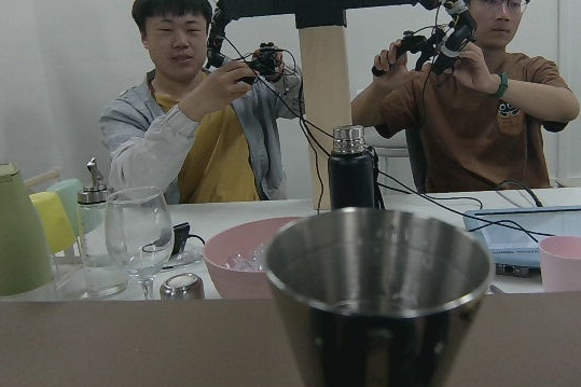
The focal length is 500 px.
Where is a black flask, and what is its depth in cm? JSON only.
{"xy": [350, 163], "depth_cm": 74.9}
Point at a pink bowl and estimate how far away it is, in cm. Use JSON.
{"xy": [243, 238], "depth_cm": 73.6}
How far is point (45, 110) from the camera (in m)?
2.481
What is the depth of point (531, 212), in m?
0.903
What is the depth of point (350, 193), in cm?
75.4
